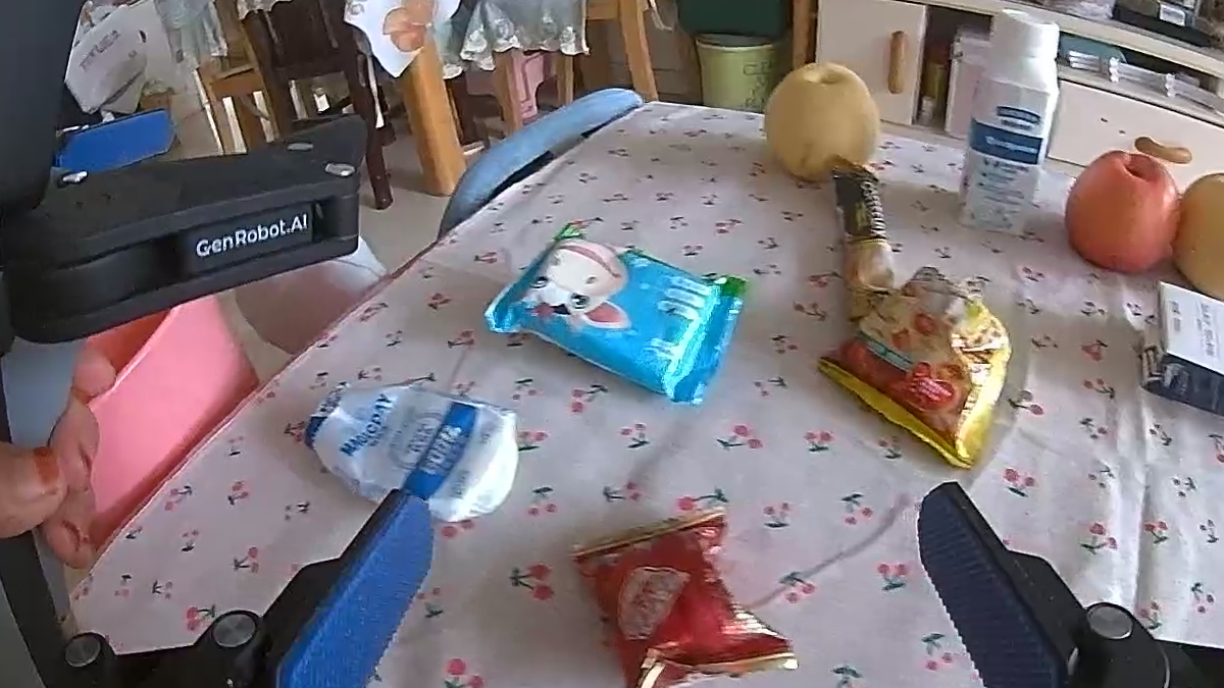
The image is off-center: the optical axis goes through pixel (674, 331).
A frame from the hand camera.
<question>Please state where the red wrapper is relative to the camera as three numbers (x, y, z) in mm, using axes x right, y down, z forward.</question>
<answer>(-4, 79, 163)</answer>
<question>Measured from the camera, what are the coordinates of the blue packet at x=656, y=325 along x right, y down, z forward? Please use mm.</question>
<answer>(-11, 1, 274)</answer>
